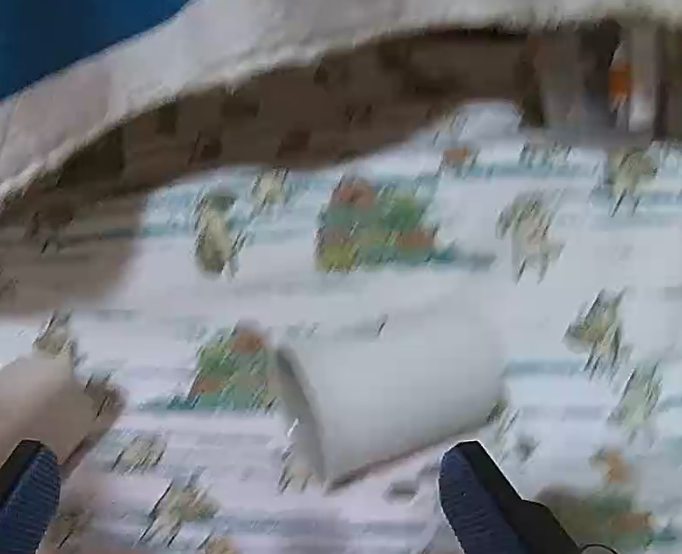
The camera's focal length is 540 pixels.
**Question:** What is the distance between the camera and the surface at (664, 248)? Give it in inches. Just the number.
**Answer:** 11.9

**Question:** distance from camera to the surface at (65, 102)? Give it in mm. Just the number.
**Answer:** 259

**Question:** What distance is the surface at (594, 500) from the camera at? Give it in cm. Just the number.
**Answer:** 24.6

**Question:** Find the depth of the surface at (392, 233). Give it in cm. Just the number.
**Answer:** 32.5

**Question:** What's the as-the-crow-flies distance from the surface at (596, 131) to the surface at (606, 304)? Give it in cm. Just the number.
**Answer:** 10.6

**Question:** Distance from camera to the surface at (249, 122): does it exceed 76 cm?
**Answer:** no

